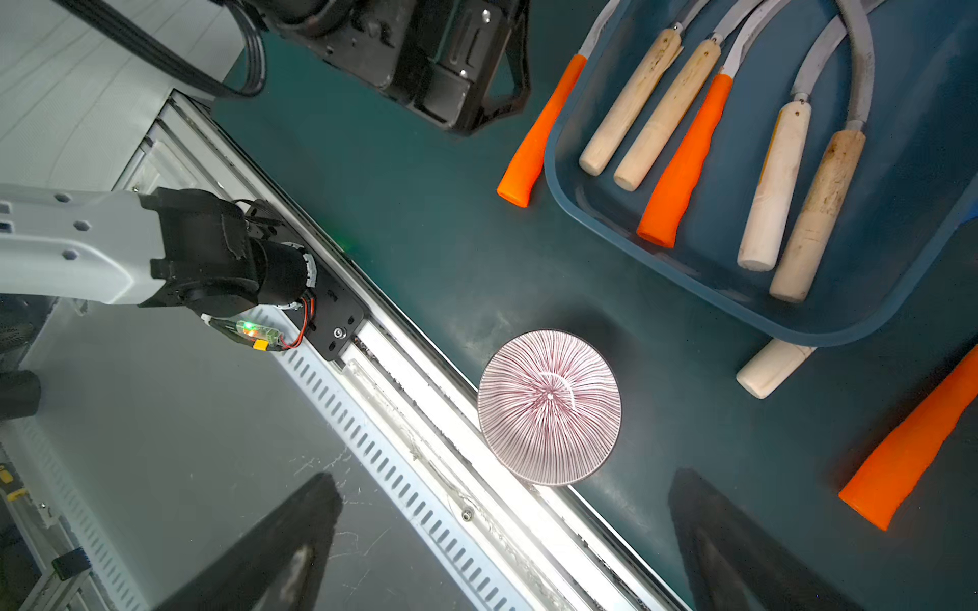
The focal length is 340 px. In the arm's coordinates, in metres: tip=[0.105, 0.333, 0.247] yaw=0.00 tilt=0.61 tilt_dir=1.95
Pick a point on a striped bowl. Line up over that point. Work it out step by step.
Striped bowl: at (551, 408)
Where the gripper would land: (557, 385)
Offset right in the image ≈ -0.005 m
Offset up in the image ≈ -0.018 m
Image right, in the arm's axes = (cos(yaw), sin(yaw)) = (cos(0.00), sin(0.00)) = (1.000, 0.000)
Image up, in the arm's axes = (-sin(yaw), cos(yaw)) = (0.000, 1.000)
Move = offset right * image right + offset up * image up = -0.005 * (1.000, 0.000) + (-0.018) * (0.000, 1.000) = (-0.005, -0.018) m
Target = tip + move = (0.105, 0.333) + (-0.005, -0.018) = (0.100, 0.315) m
Distance to move = sqrt((-0.005)^2 + (-0.018)^2) = 0.019 m
Lined up before the move (within 0.02 m)? 0.019 < 0.02, so yes
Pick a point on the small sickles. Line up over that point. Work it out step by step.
Small sickles: at (683, 159)
Where the gripper would land: (557, 385)
Offset right in the image ≈ 0.108 m
Offset up in the image ≈ 0.179 m
Image right, in the arm's axes = (cos(yaw), sin(yaw)) = (cos(0.00), sin(0.00)) = (1.000, 0.000)
Image up, in the arm's axes = (-sin(yaw), cos(yaw)) = (0.000, 1.000)
Move = offset right * image right + offset up * image up = 0.108 * (1.000, 0.000) + 0.179 * (0.000, 1.000) = (0.108, 0.179) m
Target = tip + move = (0.105, 0.333) + (0.108, 0.179) = (0.213, 0.512) m
Distance to move = sqrt(0.108^2 + 0.179^2) = 0.209 m
Lined up before the move (within 0.02 m)? 0.209 >= 0.02, so no
